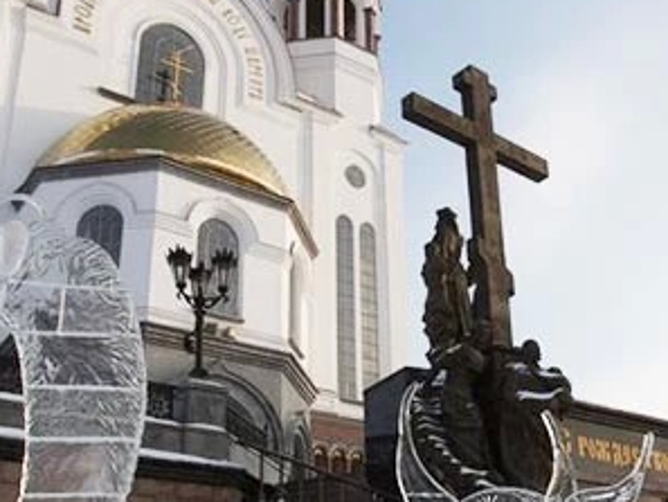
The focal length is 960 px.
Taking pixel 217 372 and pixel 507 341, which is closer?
pixel 507 341

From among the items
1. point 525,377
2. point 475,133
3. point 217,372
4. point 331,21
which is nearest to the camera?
point 525,377

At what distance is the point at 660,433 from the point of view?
14062mm

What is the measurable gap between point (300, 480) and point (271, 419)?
5980mm

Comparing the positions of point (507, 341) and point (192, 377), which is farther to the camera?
point (192, 377)

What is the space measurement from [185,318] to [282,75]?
11691mm

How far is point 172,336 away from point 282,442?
2.99 m

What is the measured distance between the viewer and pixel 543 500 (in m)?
6.06

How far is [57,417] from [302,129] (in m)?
23.2

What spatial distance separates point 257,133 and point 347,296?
5296 millimetres

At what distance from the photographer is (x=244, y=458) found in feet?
44.2

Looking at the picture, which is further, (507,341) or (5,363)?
(5,363)

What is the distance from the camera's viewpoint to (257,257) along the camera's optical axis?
20.7m

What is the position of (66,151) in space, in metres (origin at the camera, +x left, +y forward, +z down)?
(5.59, 21.09, -2.09)

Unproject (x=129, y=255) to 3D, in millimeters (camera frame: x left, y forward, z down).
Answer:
(3920, 19235, 96)

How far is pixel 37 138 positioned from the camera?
23.4 m

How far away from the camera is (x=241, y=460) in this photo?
13136 mm

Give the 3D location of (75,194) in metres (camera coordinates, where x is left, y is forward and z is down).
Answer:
(5.15, 20.06, -1.12)

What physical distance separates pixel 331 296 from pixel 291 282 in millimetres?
3257

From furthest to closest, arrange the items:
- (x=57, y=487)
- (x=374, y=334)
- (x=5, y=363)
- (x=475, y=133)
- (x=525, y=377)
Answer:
(x=374, y=334) → (x=5, y=363) → (x=475, y=133) → (x=525, y=377) → (x=57, y=487)

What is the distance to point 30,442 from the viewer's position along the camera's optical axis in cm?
520

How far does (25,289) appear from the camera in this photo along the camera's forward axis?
5414 millimetres

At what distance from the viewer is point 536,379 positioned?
22.6ft
